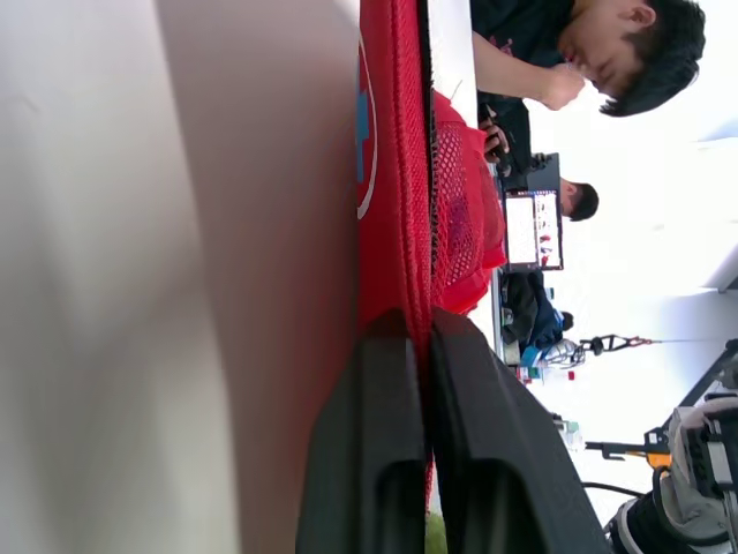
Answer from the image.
point (x=469, y=331) depth from viewpoint - 7.5 cm
camera range gap point (x=202, y=141) over point (x=50, y=272) - 2.9 cm
measured distance point (x=179, y=507) to point (x=469, y=331) - 7.2 cm
z offset point (x=212, y=296) from point (x=61, y=266) - 2.6 cm
dist point (x=50, y=272) to point (x=212, y=296) - 3.3 cm
point (x=202, y=364) distance to camera - 9.9 cm
point (x=61, y=266) to point (x=202, y=141) dist - 4.3 cm
